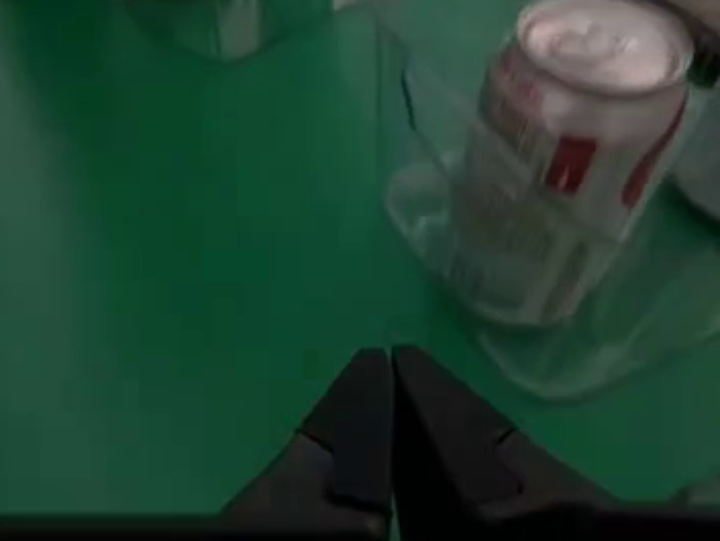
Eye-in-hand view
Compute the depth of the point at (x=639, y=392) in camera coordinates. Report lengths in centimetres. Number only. 28
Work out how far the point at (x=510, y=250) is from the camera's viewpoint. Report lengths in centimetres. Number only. 26
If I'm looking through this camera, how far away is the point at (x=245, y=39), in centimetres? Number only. 42
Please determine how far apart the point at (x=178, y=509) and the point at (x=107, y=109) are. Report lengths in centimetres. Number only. 24
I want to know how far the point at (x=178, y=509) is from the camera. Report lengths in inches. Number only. 9
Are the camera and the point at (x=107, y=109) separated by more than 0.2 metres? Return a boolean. True
